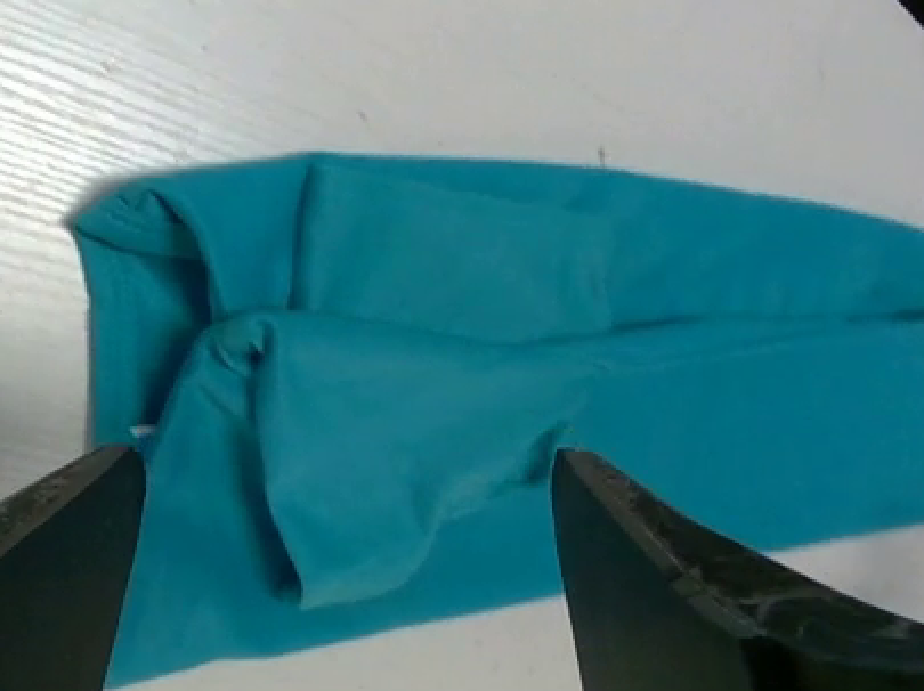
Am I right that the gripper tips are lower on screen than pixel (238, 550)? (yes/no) No
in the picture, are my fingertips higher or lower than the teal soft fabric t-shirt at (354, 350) Lower
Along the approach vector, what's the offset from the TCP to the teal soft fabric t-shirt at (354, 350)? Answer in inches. 4.2 in
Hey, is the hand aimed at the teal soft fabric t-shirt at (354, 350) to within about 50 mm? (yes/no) No
